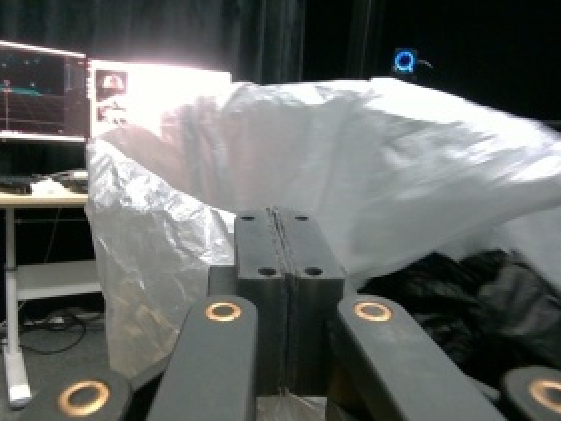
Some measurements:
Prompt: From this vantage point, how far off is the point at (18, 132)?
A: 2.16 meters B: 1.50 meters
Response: B

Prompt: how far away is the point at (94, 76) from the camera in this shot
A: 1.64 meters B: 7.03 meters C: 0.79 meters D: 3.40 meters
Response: A

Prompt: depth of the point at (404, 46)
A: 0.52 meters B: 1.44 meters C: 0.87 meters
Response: B

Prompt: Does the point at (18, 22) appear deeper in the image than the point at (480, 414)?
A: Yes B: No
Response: A

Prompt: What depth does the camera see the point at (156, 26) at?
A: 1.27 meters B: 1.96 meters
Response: B

